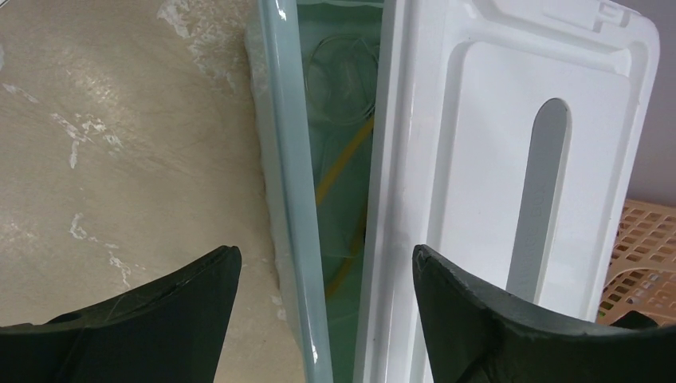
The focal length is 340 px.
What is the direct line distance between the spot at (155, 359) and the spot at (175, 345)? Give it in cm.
1.0
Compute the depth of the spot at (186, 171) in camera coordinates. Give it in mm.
258
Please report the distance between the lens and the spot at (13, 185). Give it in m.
0.213
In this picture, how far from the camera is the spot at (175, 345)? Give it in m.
0.091
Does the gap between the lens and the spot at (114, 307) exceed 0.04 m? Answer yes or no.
yes
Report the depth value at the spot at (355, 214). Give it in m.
0.317
